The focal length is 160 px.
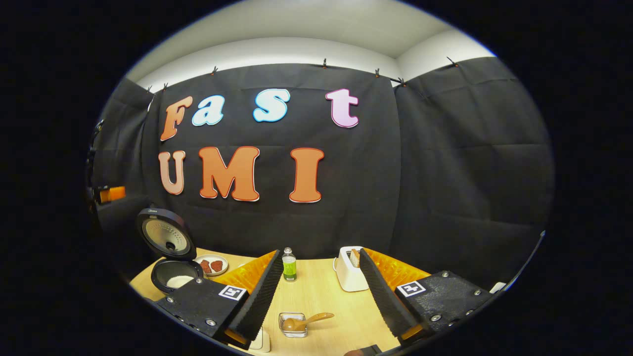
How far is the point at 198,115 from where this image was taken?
0.689m

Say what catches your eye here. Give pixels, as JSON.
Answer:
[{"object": "small glass dish", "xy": [292, 323]}]

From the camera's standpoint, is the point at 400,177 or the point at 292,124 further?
the point at 400,177

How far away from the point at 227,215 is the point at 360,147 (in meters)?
0.876

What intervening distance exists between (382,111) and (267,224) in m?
1.040

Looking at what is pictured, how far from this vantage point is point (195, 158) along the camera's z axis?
70.8 cm

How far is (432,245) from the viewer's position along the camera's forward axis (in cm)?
60.9

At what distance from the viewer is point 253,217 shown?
79.6 centimetres

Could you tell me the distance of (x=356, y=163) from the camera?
86.9cm

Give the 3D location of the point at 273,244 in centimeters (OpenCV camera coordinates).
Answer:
(-26.0, 41.3, 82.2)

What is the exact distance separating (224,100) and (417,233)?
1431mm

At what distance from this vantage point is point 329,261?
2.603ft

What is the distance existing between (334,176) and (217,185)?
64.7cm

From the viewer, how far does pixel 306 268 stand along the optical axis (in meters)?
0.716

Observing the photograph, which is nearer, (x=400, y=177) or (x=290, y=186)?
(x=290, y=186)

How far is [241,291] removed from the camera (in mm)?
63

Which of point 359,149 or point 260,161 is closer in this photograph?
point 260,161

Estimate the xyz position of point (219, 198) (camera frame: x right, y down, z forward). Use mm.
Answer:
(-547, 106, 755)
